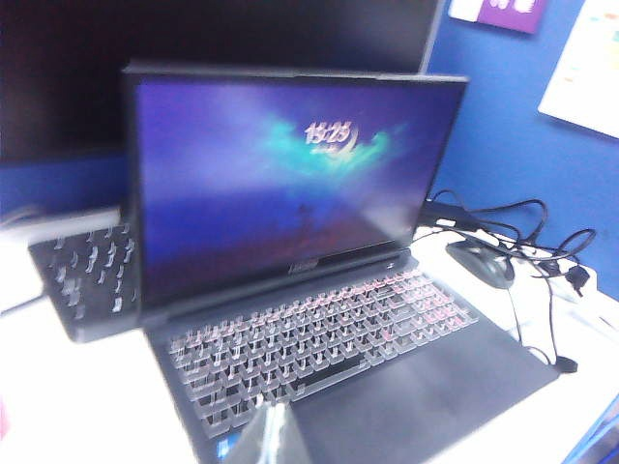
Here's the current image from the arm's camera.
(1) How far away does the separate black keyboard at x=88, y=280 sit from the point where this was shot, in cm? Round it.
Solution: 44 cm
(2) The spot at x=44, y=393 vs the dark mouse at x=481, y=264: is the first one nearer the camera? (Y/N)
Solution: Y
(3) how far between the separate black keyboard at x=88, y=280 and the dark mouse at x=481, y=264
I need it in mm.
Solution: 482 mm
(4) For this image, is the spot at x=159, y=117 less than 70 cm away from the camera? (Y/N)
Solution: Y
